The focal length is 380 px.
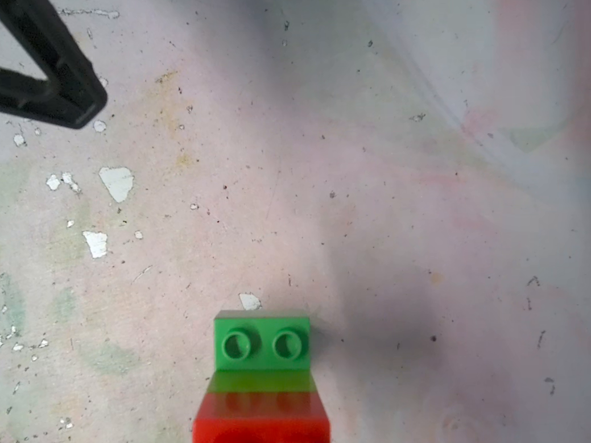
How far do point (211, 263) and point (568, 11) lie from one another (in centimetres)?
24.9

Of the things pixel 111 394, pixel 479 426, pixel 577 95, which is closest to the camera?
pixel 111 394

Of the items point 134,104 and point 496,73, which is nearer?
point 134,104

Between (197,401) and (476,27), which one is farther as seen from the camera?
(476,27)

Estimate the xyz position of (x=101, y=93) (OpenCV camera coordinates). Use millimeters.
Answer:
(-54, -33, 104)

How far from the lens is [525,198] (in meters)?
0.242

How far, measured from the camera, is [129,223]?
217mm

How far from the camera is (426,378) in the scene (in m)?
0.227

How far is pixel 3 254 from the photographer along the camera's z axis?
0.209 metres

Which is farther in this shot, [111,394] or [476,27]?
[476,27]

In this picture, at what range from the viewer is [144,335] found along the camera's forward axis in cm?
21.3

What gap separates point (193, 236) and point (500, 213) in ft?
0.587

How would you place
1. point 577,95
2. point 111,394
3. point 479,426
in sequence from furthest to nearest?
point 577,95 > point 479,426 > point 111,394

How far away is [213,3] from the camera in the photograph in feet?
0.765

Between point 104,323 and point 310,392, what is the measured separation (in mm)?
165

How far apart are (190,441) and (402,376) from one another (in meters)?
0.129

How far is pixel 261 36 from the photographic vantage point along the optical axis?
234mm

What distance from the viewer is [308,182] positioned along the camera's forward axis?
0.754 ft

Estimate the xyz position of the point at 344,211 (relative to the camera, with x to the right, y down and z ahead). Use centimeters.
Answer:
(2.8, -0.4, 23.1)

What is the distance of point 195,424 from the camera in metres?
0.079

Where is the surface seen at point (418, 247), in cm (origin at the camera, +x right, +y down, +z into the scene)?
(7.0, 1.5, 23.3)

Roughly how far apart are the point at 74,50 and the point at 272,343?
3.46 inches

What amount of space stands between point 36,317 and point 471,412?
0.856 feet
